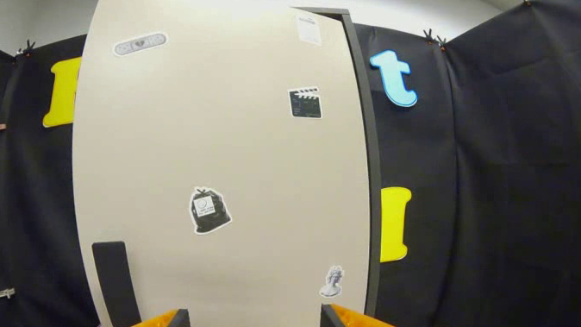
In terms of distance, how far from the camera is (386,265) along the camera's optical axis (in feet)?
3.63

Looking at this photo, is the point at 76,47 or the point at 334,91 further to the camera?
the point at 76,47

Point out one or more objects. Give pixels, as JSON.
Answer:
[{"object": "shoe cabinet door", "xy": [219, 215]}]

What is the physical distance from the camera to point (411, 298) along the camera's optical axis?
3.716ft

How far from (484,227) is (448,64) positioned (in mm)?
901

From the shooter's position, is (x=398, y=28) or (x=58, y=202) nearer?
(x=58, y=202)

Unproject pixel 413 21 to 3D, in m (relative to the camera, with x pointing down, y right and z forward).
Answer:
(-0.896, 0.690, 1.249)

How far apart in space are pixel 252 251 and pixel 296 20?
15.09 inches

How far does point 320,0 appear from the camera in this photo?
1.17m

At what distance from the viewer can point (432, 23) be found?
50.15 inches

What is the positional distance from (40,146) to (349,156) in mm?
964

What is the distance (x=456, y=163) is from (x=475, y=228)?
35.5 cm

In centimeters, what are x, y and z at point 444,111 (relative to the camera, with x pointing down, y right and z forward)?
(-29.7, 73.9, 119.3)

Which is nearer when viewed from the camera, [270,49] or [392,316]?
[270,49]

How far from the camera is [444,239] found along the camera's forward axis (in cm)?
116.6

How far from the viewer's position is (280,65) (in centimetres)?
36.0

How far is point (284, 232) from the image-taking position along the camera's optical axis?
0.33 m

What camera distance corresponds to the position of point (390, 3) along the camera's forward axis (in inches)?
49.04
